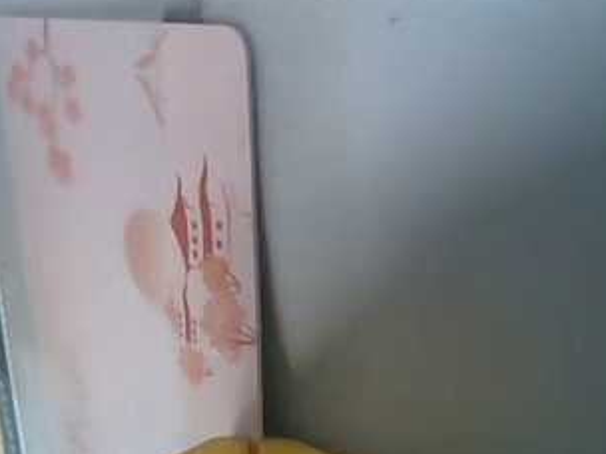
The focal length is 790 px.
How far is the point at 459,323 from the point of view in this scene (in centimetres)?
7.5

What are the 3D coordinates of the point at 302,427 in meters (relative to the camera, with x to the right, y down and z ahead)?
(0.000, 0.023, 0.093)

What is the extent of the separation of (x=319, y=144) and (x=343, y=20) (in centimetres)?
1.3

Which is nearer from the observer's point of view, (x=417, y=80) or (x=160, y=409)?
(x=417, y=80)

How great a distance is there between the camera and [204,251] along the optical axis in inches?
3.65

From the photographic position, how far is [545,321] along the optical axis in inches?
2.74

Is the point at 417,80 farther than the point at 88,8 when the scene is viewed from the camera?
No

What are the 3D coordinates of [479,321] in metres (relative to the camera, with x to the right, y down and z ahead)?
(0.016, 0.009, 0.074)

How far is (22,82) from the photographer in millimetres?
108

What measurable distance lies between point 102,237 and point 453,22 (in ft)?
0.19

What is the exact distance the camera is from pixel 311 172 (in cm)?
8.1

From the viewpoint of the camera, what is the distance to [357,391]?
0.281 ft

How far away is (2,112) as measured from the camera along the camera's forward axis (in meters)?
0.11

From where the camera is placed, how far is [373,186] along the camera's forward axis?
3.01 inches

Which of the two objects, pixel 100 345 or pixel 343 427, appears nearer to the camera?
pixel 343 427

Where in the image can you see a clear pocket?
[491, 220]
